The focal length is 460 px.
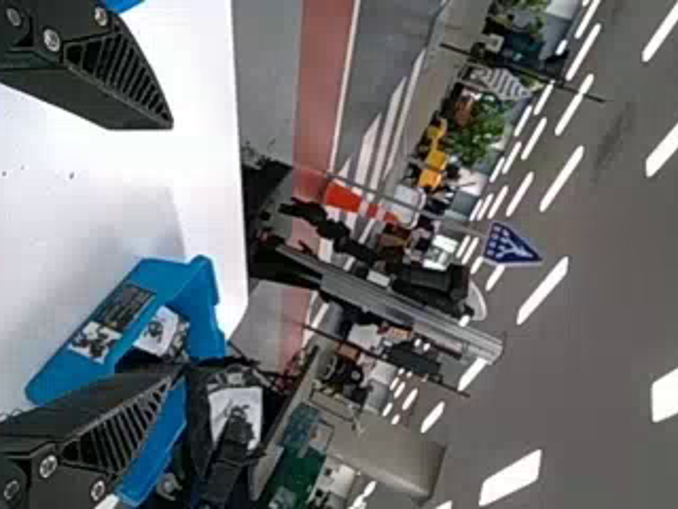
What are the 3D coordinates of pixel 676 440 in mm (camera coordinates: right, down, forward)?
(1874, 1031, 2538)

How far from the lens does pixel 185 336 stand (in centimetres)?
60.7

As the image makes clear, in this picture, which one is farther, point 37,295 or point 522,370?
point 522,370

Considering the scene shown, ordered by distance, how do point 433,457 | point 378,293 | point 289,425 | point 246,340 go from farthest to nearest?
point 433,457
point 246,340
point 289,425
point 378,293

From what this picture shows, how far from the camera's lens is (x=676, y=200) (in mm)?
3560

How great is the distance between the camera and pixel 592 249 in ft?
16.007

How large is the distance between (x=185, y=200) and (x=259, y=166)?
1646 millimetres

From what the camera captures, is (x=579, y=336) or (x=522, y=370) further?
(x=522, y=370)

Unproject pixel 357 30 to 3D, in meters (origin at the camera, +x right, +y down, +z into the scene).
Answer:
(0.134, -1.677, 3.418)

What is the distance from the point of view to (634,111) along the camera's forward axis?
5258 mm

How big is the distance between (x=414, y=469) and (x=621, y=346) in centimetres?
440.6

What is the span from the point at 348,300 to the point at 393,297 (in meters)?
0.213

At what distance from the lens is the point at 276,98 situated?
2540 mm

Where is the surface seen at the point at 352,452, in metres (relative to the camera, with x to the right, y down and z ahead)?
(0.216, 3.140, 7.248)

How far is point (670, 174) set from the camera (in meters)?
3.818

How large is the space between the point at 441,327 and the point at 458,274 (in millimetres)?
247

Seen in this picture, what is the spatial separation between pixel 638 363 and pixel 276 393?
2.509 meters

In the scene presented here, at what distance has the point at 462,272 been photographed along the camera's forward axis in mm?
2017

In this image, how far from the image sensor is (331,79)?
10.909 feet

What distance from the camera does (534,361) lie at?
511.5 cm

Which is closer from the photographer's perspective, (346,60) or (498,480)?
(346,60)

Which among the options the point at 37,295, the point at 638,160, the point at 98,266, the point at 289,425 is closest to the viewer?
the point at 37,295

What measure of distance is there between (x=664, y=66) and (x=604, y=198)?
1507 millimetres
